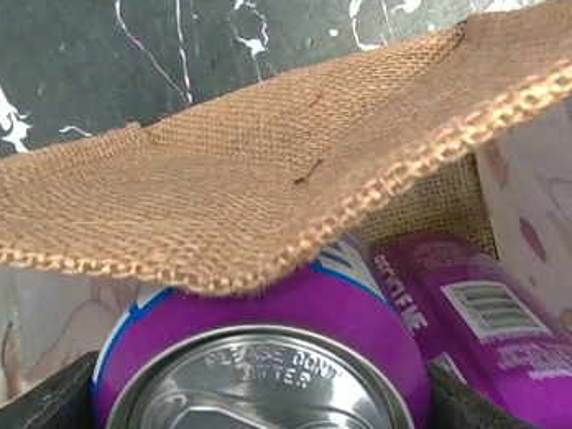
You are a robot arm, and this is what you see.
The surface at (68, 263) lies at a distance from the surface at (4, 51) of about 19.1 centimetres.
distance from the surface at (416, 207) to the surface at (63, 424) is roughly 16.7 centimetres
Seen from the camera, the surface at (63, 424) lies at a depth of 10.1 centimetres.
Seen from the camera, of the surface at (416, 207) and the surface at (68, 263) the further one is the surface at (416, 207).
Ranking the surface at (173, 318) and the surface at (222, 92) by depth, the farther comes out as the surface at (222, 92).
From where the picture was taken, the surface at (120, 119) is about 25.1 centimetres away.
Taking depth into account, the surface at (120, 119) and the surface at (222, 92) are 4.1 centimetres apart.
